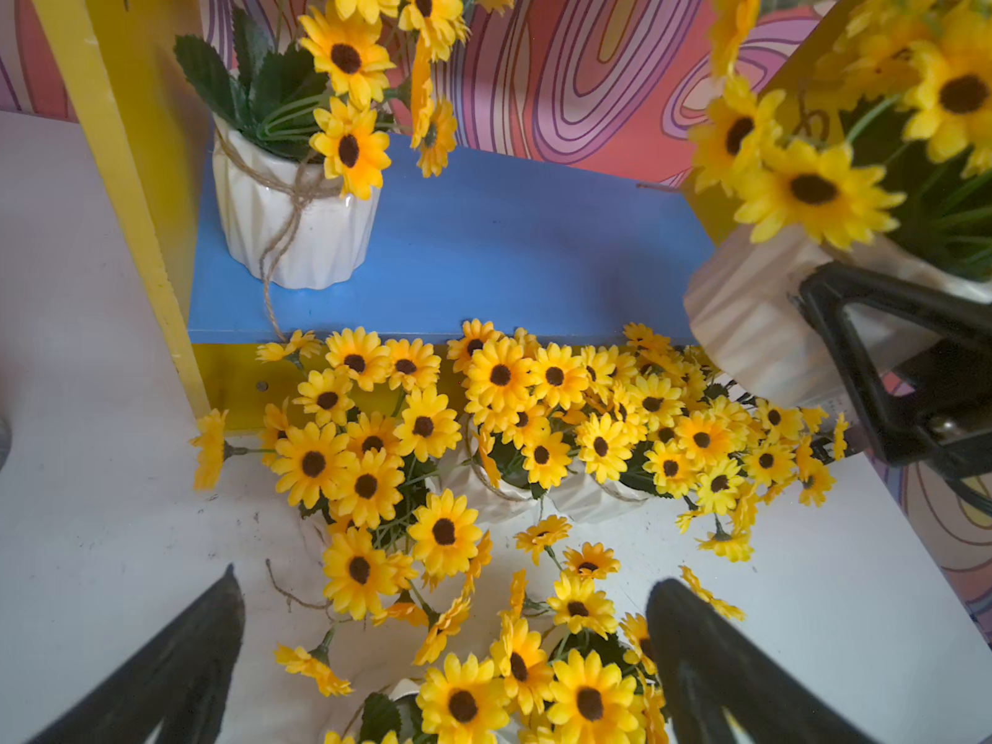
How much left-right adjustment before the fingers are lined up with the blue board located at (562, 252)? -> 4.0 inches right
How much left-right adjustment before the fingers are lined up with the sunflower located at (314, 460)? -> 2.4 inches left
How much left-right adjustment before the fingers are lined up with the outer pot located at (327, 252)? -> 2.6 inches left
vertical gripper-frame offset to the blue board located at (562, 252)? -> 0.3 inches up
By how much should the gripper move forward to bring its tips level with the blue board located at (562, 252)? -> 11.7 inches
